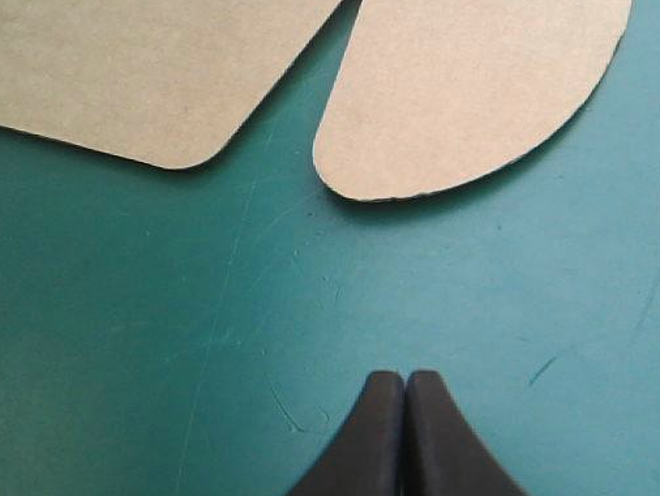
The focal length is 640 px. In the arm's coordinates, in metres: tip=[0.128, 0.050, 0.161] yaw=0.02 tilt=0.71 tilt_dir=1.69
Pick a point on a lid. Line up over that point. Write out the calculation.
Lid: pixel (478, 81)
Going straight down, the gripper lands at: (421, 441)
Offset right in the picture ≈ 0.020 m
Offset up in the picture ≈ 0.125 m
Picture right, in the arm's axes = (cos(yaw), sin(yaw)) = (cos(0.02), sin(0.02)) = (1.000, 0.020)
Picture up, in the arm's axes = (-sin(yaw), cos(yaw)) = (-0.020, 1.000)
Move = offset right · picture right + offset up · picture up = 0.020 · (1.000, 0.020) + 0.125 · (-0.020, 1.000) = (0.018, 0.125) m
Target = tip + move = (0.128, 0.050) + (0.018, 0.125) = (0.146, 0.175) m
Length of the move = √(0.018² + 0.125²) = 0.126 m
Already lined up (within 0.02 m)? 0.126 ≥ 0.02, so no
